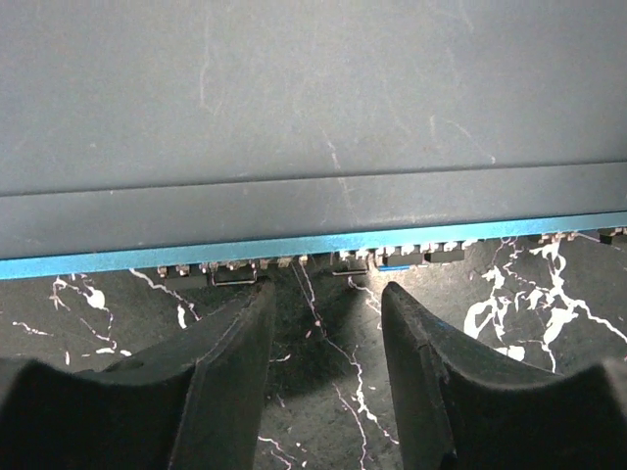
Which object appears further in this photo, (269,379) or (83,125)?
(269,379)

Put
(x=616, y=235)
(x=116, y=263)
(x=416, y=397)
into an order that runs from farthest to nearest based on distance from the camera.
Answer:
(x=616, y=235) → (x=116, y=263) → (x=416, y=397)

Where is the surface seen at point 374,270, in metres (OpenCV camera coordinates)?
(0.024, 0.014, 0.165)

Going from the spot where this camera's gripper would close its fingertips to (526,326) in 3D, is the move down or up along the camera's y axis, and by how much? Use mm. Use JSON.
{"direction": "down", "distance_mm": 21}

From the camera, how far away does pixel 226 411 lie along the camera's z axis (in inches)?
3.24

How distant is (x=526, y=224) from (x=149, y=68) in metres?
0.11

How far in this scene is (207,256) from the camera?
4.46 inches

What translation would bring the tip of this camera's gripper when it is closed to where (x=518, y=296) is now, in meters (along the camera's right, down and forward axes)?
(0.083, 0.007, 0.027)

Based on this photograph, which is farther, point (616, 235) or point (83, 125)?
point (616, 235)

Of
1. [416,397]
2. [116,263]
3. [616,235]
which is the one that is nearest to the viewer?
[416,397]

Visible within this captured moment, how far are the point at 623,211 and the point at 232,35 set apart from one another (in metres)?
0.13

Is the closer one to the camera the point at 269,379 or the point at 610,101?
the point at 610,101

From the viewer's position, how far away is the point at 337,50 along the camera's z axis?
111 mm

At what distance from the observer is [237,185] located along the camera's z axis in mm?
112

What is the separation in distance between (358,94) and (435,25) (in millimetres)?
29

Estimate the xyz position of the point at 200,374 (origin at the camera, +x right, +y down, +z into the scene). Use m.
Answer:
(-0.018, 0.023, 0.070)

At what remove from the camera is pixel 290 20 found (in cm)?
10.9

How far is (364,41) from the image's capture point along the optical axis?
0.11 metres

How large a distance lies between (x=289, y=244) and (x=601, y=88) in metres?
0.10

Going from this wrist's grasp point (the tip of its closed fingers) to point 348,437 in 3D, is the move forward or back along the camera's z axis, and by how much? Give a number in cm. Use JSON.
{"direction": "forward", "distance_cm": 2.3}

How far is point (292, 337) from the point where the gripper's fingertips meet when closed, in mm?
28

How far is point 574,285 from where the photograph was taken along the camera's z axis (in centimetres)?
17.9

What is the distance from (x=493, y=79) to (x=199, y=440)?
115mm

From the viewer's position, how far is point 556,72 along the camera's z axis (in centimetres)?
12.0

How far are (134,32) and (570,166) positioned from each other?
0.414 ft

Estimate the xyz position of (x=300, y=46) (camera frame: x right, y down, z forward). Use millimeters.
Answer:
(-3, -49, 110)

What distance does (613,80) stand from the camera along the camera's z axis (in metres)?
0.12
